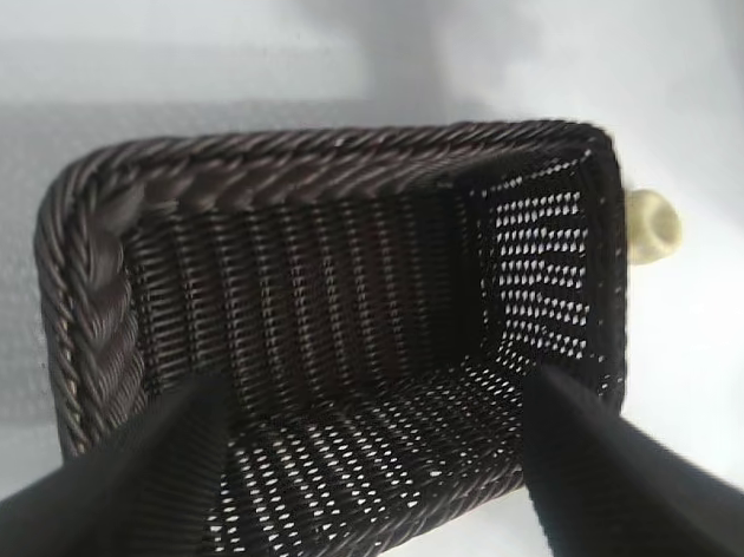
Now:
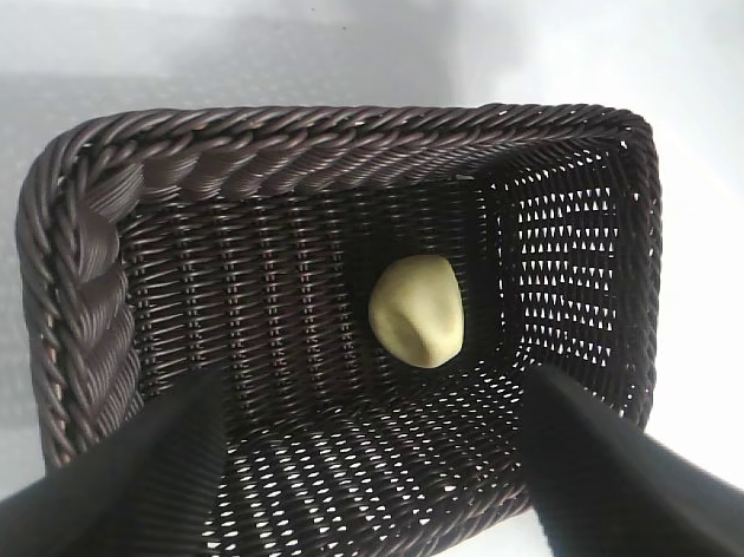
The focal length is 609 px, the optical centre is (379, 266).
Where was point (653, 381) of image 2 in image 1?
[625, 371]
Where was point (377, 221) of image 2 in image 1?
[363, 228]
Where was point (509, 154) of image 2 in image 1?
[483, 164]
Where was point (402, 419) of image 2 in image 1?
[391, 411]
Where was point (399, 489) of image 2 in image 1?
[389, 475]
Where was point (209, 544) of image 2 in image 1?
[212, 528]
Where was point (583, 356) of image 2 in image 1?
[560, 349]
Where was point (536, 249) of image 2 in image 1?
[514, 251]
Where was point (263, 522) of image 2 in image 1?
[262, 507]
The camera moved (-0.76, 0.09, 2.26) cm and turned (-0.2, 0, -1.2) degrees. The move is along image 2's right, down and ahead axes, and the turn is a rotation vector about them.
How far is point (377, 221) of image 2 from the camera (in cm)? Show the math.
Match in image 1: (363, 228)
Lens distortion: small
Corrected for the turn = (363, 228) rotated by (0.2, 0, 1.2) degrees = (364, 226)
Shift in x = 364 - 377 = -13 px
Pixels from centre = 364 - 379 = -15 px
Depth = (focal length × move right - pixels from centre × move ahead) / shift = (609 × (-0.76) - (-15) × 2.26) / (-13) = (-462.84 - (-33.9)) / (-13) = -428.94 / (-13) = 33.0 cm
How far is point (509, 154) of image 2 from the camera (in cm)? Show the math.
Match in image 1: (483, 164)
Lens distortion: small
Corrected for the turn = (483, 164) rotated by (0.2, 0, 1.2) degrees = (485, 164)
Shift in x = 485 - 509 = -24 px
Pixels from centre = 485 - 379 = 106 px
Depth = (focal length × move right - pixels from centre × move ahead) / shift = (609 × (-0.76) - 106 × 2.26) / (-24) = (-462.84 - 239.56) / (-24) = -702.4 / (-24) = 29.3 cm
